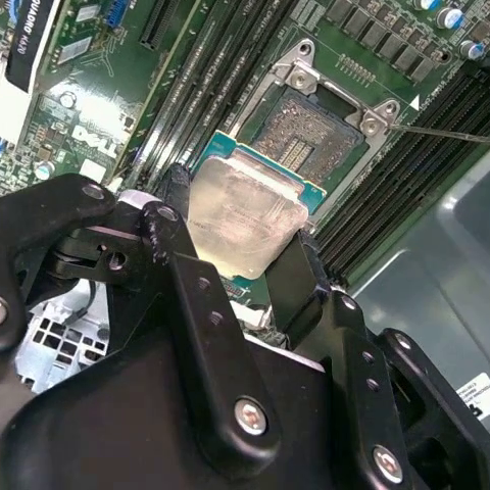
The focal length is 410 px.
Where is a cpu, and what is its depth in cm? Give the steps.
Location: (244, 218)
Edges: (190, 184), (289, 241)
Size in pixels = sqrt((289 - 190)^2 + (241 - 184)^2) = 114 px
Real size: about 4.2 cm
Distance from the camera = focal length * real size / size in pixels = 410 * 4.2 / 114 = 15.1 cm
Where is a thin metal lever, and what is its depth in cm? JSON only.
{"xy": [456, 134], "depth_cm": 21.5}
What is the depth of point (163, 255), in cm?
9.4
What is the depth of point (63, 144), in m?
0.228
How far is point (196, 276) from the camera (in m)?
0.088
